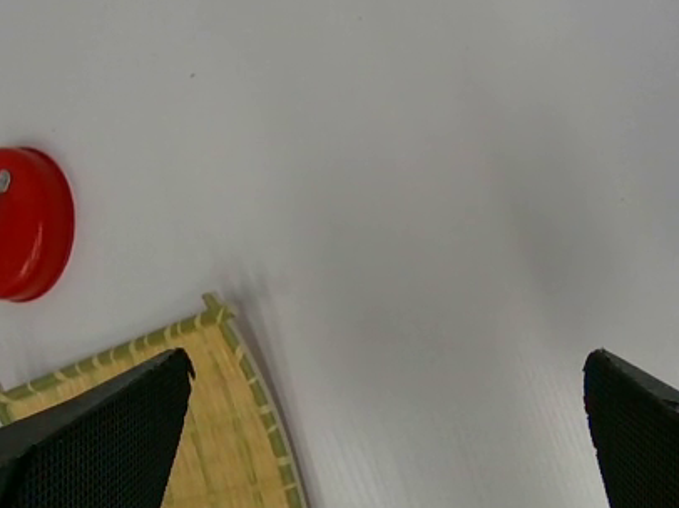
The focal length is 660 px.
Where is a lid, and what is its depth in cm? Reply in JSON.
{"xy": [10, 223], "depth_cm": 43.5}
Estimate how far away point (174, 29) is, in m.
0.409
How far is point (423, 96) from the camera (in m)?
0.338
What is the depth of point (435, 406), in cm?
33.3
